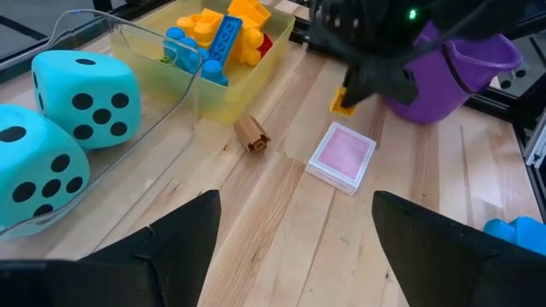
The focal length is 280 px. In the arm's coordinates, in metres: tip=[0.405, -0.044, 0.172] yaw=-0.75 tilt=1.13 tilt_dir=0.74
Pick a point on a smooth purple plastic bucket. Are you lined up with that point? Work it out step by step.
Smooth purple plastic bucket: pixel (503, 56)
Spot straight below the gripper: below the image
Offset right in the image ≈ 0.322 m
Offset up in the image ≈ 0.308 m
Image right, in the arm's axes = (cos(yaw), sin(yaw)) = (cos(-0.75), sin(-0.75)) = (0.732, -0.682)
Image up, in the arm's axes = (-sin(yaw), cos(yaw)) = (0.682, 0.732)
Move = offset right × image right + offset up × image up = 0.322 × (0.732, -0.682) + 0.308 × (0.682, 0.732) = (0.446, 0.006) m
New position = tip + move = (0.405, -0.044) + (0.446, 0.006) = (0.851, -0.038) m
Length of the move = √(0.446² + 0.006²) = 0.446 m
Lined up (within 0.02 m)? 0.446 ≥ 0.02, so no
